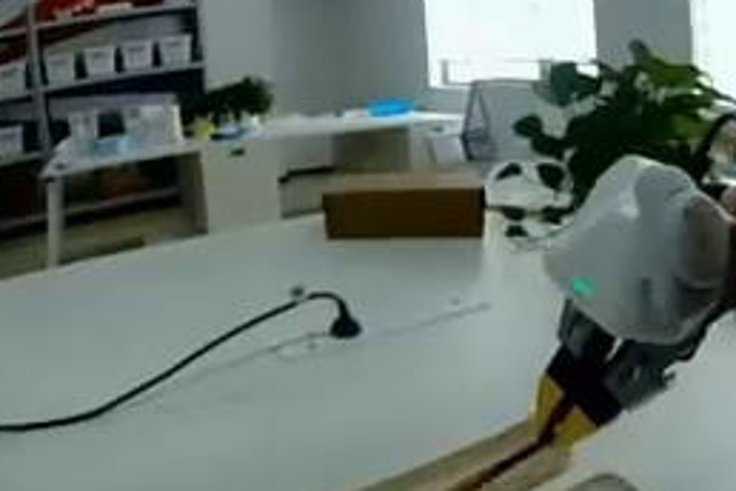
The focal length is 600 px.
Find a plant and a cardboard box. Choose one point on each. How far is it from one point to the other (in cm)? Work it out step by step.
Plant: at (651, 107), depth ≈ 92.8 cm
Cardboard box: at (406, 201), depth ≈ 109.8 cm
Offset in the image plane ≈ 46.7 cm
Depth offset = 109.8 - 92.8 = 17.0 cm
Distance = √(offset in the image plane² + depth offset²) = √(46.7² + 17.0²) = 49.7 cm
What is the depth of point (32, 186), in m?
5.140
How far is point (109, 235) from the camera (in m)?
4.437
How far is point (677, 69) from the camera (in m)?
0.921
